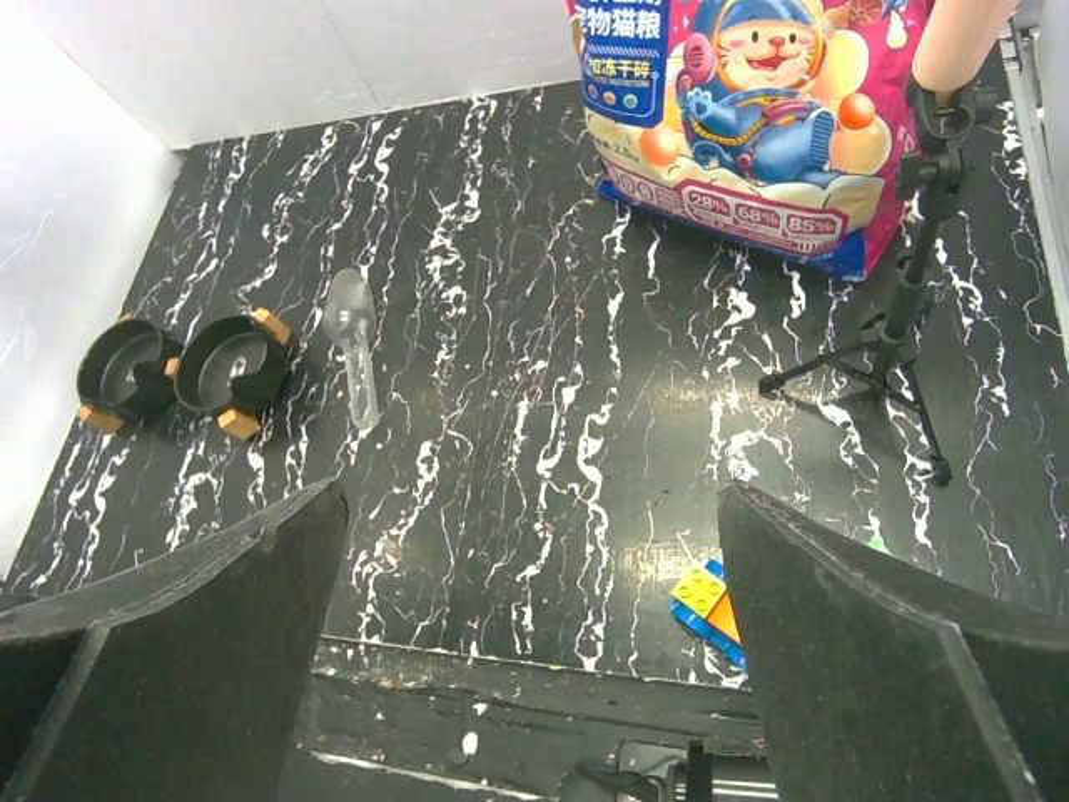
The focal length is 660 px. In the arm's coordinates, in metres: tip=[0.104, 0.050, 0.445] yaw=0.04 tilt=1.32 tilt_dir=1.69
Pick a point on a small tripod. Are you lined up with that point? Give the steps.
Small tripod: pixel (937, 167)
Going straight down, the gripper lands at: (698, 656)
Gap right in the image: about 0.169 m
Gap up in the image: about 0.213 m
Image right, in the arm's axes = (cos(yaw), sin(yaw)) = (cos(0.04), sin(0.04)) = (0.999, 0.040)
Image up, in the arm's axes = (-sin(yaw), cos(yaw)) = (-0.040, 0.999)
Move = gap right * image right + gap up * image up = 0.169 * (0.999, 0.040) + 0.213 * (-0.040, 0.999) = (0.160, 0.220) m
New position = tip + move = (0.104, 0.050) + (0.160, 0.220) = (0.264, 0.270) m
Distance to move = sqrt(0.160^2 + 0.220^2) = 0.272 m
Lined up (within 0.02 m)? 0.272 >= 0.02, so no
